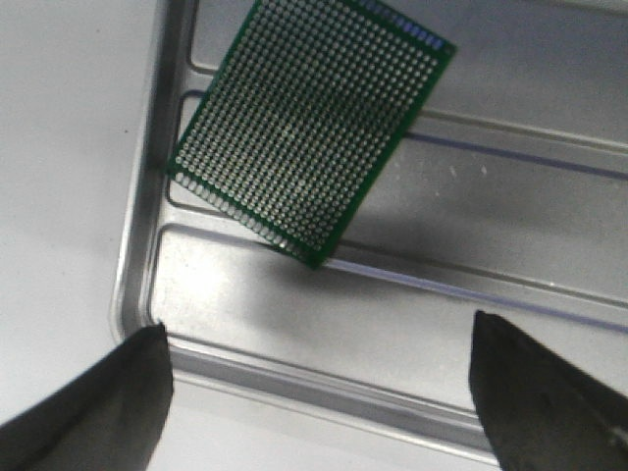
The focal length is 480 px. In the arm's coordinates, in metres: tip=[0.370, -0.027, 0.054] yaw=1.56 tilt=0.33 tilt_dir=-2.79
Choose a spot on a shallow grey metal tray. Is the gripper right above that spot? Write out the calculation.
Shallow grey metal tray: pixel (496, 211)
Spot straight below the gripper: (338, 314)
Gap right in the image ~ 0.050 m
Gap up in the image ~ 0.033 m
Image right, in the arm's axes = (cos(yaw), sin(yaw)) = (cos(1.56), sin(1.56)) = (0.011, 1.000)
Image up, in the arm's axes = (-sin(yaw), cos(yaw)) = (-1.000, 0.011)
Move = gap right * image right + gap up * image up = 0.050 * (0.011, 1.000) + 0.033 * (-1.000, 0.011) = (-0.032, 0.050) m
Target = tip + move = (0.370, -0.027) + (-0.032, 0.050) = (0.338, 0.023) m
Length of the move = sqrt((-0.032)**2 + 0.050**2) = 0.059 m
Lined up (within 0.02 m)? 0.059 >= 0.02, so no
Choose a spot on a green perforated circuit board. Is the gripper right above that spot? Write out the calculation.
Green perforated circuit board: pixel (321, 83)
Spot straight below the gripper: (338, 314)
Gap right in the image ~ -0.003 m
Gap up in the image ~ 0.074 m
Image right, in the arm's axes = (cos(yaw), sin(yaw)) = (cos(1.56), sin(1.56)) = (0.011, 1.000)
Image up, in the arm's axes = (-sin(yaw), cos(yaw)) = (-1.000, 0.011)
Move = gap right * image right + gap up * image up = -0.003 * (0.011, 1.000) + 0.074 * (-1.000, 0.011) = (-0.074, -0.002) m
Target = tip + move = (0.370, -0.027) + (-0.074, -0.002) = (0.296, -0.029) m
Length of the move = sqrt((-0.074)**2 + (-0.002)**2) = 0.074 m
Lined up (within 0.02 m)? 0.074 >= 0.02, so no
